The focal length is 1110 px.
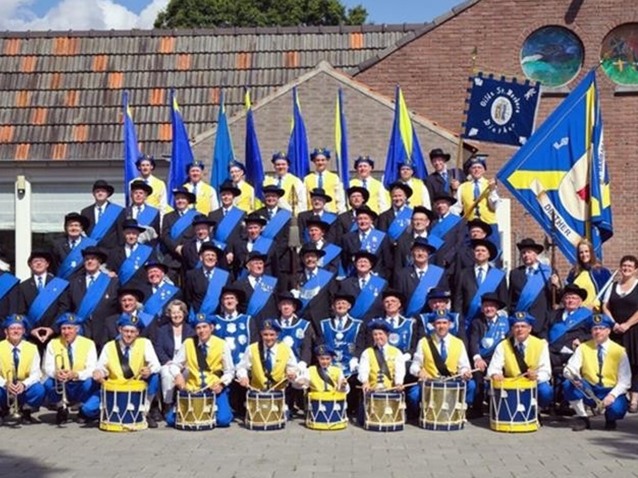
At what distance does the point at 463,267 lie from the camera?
1229 centimetres

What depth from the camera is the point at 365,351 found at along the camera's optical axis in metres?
11.3

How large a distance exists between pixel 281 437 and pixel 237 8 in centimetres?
3388

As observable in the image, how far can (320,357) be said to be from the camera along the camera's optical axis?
36.7 ft

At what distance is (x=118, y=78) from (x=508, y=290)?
403 inches

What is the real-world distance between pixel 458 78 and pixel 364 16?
26658 millimetres

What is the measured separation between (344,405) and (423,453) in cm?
149

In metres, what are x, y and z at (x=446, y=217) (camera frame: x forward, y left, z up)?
(12.90, -1.49, 0.25)

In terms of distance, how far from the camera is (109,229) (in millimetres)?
13004

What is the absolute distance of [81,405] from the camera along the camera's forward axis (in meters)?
11.5

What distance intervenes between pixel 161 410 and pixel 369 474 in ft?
12.0

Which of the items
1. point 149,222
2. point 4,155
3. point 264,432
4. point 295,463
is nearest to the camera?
point 295,463

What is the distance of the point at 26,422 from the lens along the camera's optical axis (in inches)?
459

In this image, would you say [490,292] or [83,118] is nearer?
[490,292]

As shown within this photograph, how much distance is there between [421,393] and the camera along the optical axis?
36.4ft

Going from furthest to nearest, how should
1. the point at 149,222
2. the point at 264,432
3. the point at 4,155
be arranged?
the point at 4,155, the point at 149,222, the point at 264,432

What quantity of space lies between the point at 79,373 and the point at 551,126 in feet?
19.3

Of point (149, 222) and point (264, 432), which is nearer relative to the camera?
point (264, 432)

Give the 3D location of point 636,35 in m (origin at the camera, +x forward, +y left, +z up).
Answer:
(18.84, -5.41, 3.46)

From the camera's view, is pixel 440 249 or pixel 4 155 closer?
pixel 440 249

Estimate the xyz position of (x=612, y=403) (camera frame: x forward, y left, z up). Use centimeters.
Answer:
(1079, -286, -160)

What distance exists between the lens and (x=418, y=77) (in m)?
19.1

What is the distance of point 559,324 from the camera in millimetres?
11560
